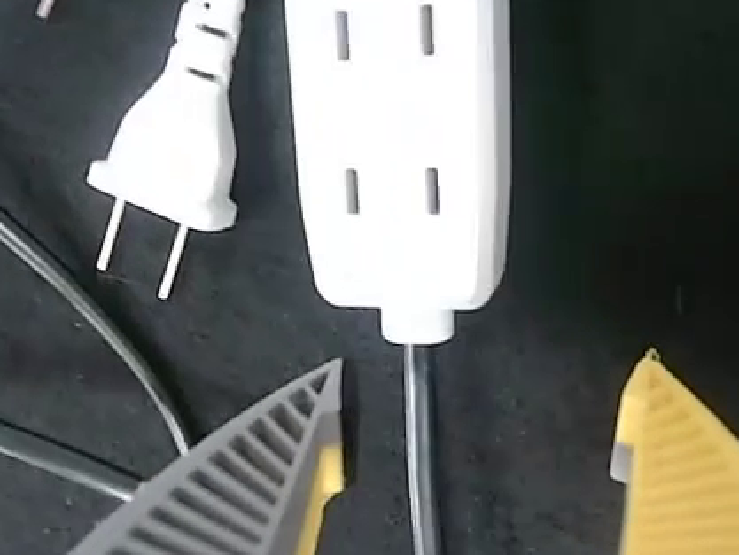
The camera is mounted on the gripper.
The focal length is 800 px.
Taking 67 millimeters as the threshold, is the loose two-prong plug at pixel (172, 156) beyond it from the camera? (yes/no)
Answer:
Yes
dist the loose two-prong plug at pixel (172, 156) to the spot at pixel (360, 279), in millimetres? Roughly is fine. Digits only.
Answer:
43
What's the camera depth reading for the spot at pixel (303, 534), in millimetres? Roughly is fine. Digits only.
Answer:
105
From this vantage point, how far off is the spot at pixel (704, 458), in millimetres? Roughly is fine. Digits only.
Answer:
102
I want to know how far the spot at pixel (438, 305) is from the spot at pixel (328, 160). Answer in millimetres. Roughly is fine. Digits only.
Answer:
29
